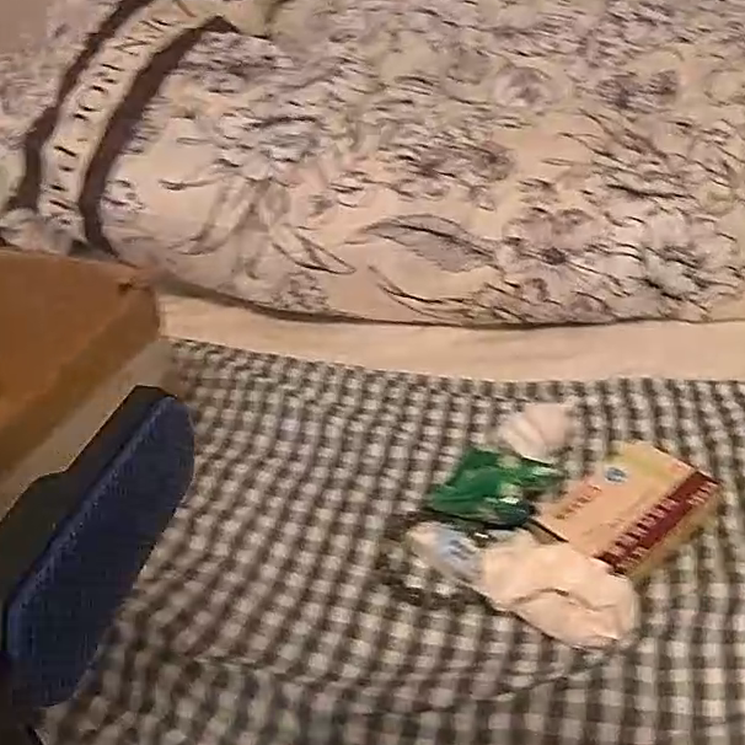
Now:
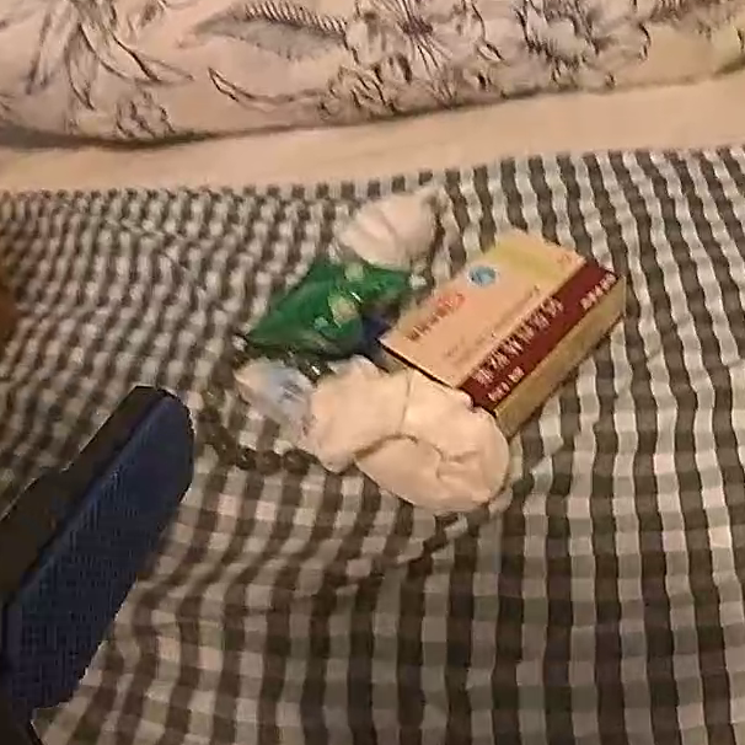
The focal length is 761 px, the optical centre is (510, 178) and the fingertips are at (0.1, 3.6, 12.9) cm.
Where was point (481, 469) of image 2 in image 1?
[614, 617]
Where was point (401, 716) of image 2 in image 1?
out of view
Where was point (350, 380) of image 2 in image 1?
[516, 546]
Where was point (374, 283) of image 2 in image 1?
[530, 473]
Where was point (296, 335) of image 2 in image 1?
[471, 507]
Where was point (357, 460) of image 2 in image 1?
[516, 605]
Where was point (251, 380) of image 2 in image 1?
[423, 537]
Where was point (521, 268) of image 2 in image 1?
[644, 472]
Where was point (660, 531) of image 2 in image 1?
[740, 669]
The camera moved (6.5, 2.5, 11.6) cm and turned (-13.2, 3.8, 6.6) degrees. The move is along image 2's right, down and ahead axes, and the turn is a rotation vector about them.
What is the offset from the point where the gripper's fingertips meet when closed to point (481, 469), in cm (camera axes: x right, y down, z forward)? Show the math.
Same point in image 1: (614, 617)
Lens distortion: too large to triangulate
Depth by eye ≈ 29.2 cm
Right of the camera ≈ -1.2 cm
Down from the camera ≈ 11.8 cm
Offset = (right, down, depth) - fingertips = (-1.2, 11.8, 29.2) - (0.1, 3.6, 12.9) = (-1.3, 8.2, 16.3) cm
If I closed now, would that point be between the fingertips? no
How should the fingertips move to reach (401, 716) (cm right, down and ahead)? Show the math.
Same point in image 1: out of view, so can't triangulate
Depth by eye ≈ 22.0 cm
Right of the camera ≈ -3.9 cm
Down from the camera ≈ 19.2 cm
Offset = (right, down, depth) - fingertips = (-3.9, 19.2, 22.0) - (0.1, 3.6, 12.9) = (-4.0, 15.6, 9.1) cm
If I closed now, would that point be between the fingertips? no
